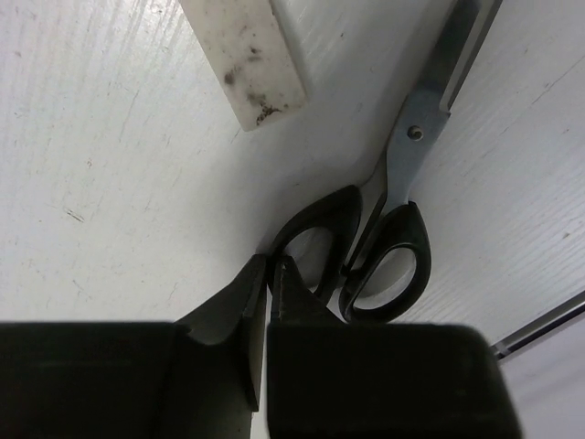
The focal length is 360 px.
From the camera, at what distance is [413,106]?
0.349ft

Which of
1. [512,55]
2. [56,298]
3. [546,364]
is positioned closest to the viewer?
[512,55]

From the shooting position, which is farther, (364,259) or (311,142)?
(364,259)

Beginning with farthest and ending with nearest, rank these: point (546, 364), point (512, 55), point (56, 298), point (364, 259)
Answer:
point (546, 364), point (56, 298), point (364, 259), point (512, 55)

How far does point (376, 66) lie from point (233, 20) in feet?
0.138

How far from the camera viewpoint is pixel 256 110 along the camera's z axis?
0.340 feet

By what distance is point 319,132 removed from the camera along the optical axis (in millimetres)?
116

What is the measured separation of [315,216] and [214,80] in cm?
5.7

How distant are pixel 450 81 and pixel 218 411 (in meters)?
0.101

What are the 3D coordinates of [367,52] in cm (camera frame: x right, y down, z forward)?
(2.3, -4.8, 10.1)

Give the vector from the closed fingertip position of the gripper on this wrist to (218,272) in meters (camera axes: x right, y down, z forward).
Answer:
(-0.024, 0.004, 0.005)

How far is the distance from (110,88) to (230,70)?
0.039m

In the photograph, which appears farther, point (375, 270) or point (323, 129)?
point (375, 270)

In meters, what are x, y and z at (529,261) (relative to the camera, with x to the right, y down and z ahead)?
(0.102, 0.016, 0.149)

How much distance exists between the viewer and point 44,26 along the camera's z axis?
98 mm

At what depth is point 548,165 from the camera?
0.122m

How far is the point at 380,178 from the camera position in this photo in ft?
0.412

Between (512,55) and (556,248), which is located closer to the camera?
(512,55)

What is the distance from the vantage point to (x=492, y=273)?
154 mm

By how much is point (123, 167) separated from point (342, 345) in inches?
4.51

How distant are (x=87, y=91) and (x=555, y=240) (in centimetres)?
17.8

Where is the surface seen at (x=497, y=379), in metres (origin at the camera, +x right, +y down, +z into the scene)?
(0.019, 0.014, 0.031)

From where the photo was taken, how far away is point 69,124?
0.115 meters

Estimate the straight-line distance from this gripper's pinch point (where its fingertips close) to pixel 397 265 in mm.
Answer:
52

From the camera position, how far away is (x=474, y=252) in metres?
0.146

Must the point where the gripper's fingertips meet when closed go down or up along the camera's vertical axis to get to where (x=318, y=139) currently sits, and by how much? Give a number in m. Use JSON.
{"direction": "up", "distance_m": 0.044}

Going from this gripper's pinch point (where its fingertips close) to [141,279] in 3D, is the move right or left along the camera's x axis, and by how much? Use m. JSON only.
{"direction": "left", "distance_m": 0.058}
